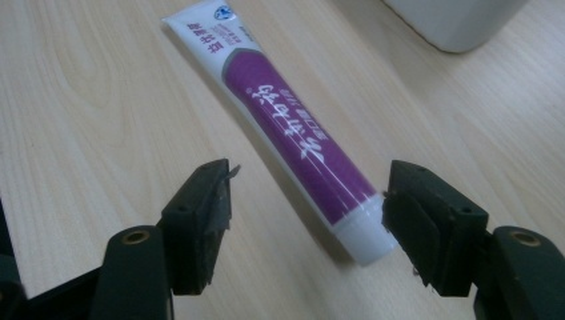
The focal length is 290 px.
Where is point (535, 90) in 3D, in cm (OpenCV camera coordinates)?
(17.8, -4.9, 20.2)

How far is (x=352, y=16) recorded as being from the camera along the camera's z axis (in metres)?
0.216

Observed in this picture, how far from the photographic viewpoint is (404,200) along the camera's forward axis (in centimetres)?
8.7

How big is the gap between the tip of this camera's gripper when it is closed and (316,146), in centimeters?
3.1

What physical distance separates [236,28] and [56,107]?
119 millimetres

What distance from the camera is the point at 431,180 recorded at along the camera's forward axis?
8.1 cm

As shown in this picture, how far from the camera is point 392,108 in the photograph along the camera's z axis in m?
0.188

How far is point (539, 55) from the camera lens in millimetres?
214

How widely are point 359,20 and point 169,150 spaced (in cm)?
16.4

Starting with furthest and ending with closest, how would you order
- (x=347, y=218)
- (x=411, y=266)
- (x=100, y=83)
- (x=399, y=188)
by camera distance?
(x=100, y=83) → (x=411, y=266) → (x=347, y=218) → (x=399, y=188)

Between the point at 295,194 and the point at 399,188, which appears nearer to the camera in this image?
the point at 399,188

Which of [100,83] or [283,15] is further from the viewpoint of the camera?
[283,15]

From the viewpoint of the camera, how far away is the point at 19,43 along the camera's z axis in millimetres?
189

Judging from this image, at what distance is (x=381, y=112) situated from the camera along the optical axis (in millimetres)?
186

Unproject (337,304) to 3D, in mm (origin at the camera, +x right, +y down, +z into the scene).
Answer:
(27, 71, 142)

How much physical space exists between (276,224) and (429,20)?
0.557 feet

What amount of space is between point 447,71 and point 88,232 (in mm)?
243

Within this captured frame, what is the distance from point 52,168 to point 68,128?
0.025 meters

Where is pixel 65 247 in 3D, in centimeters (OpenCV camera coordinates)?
(-10.8, 4.4, 14.3)

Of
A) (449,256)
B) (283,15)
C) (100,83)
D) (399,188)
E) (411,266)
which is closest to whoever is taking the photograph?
(449,256)

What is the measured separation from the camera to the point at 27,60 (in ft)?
0.604

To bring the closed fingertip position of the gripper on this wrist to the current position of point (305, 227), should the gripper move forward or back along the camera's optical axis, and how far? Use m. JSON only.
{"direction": "forward", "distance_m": 0.042}

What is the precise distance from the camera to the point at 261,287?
5.60 inches

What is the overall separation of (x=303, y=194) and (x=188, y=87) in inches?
3.95

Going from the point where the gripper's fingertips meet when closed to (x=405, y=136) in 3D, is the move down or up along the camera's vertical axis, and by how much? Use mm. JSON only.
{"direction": "up", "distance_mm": 21}

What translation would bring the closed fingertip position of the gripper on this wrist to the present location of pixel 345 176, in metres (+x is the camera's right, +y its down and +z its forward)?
(0.021, 0.001, 0.021)
